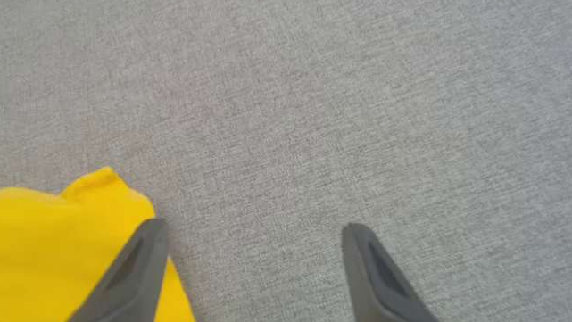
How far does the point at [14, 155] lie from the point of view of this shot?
19.8 centimeters
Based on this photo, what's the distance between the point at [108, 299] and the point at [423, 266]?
10.4 centimeters
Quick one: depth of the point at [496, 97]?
17.3 centimeters
